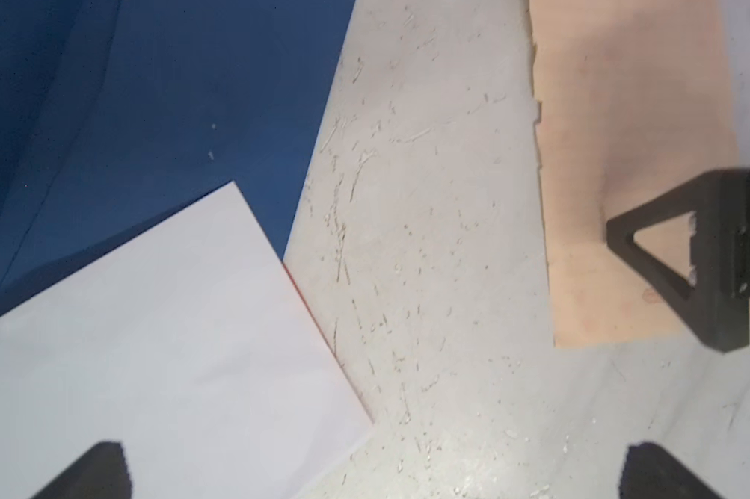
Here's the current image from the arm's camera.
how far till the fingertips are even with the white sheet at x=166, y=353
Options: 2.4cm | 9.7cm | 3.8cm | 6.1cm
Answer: 9.7cm
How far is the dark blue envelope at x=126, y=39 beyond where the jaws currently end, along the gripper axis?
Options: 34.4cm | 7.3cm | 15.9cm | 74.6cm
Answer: 15.9cm
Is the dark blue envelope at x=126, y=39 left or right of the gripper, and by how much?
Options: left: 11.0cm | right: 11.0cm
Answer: left: 11.0cm
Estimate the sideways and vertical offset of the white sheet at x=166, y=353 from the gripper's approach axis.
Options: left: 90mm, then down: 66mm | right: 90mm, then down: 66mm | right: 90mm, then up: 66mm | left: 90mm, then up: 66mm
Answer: left: 90mm, then down: 66mm
